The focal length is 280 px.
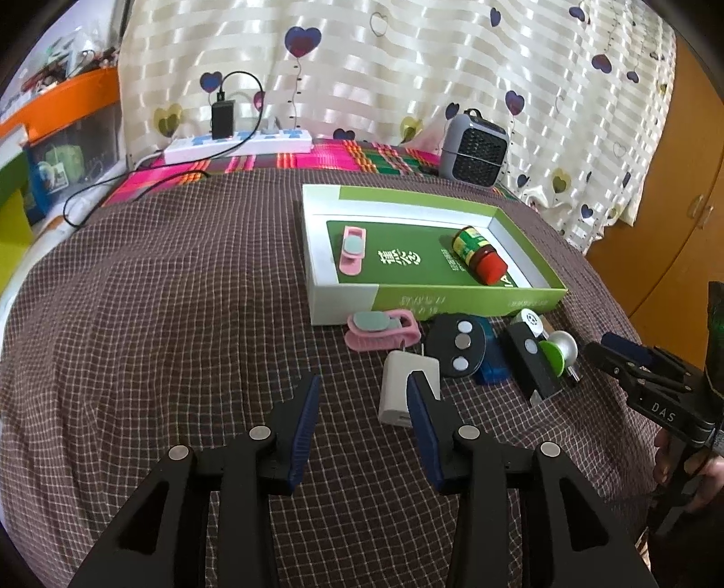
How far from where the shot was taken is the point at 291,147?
1.275ft

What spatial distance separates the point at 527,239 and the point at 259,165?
364 mm

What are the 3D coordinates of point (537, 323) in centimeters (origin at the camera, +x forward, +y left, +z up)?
(20.4, -15.1, -1.4)

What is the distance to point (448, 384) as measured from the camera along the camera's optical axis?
0.560 feet

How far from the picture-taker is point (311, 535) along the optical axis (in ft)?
0.319

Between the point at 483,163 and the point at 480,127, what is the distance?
0.210ft

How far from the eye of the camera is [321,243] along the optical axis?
239 mm

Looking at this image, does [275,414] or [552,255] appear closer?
[275,414]

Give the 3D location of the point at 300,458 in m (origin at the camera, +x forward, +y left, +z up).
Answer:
(0.074, 0.018, -0.045)

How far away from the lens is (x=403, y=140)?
0.520 m

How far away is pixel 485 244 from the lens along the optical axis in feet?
0.771

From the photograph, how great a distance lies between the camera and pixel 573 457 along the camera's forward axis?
14.1 centimetres

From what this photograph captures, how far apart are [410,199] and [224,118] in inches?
13.05

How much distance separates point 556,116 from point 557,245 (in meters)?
0.412

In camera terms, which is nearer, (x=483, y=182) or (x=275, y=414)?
(x=275, y=414)

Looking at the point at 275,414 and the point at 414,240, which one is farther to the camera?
the point at 414,240

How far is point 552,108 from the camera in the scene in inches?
16.84
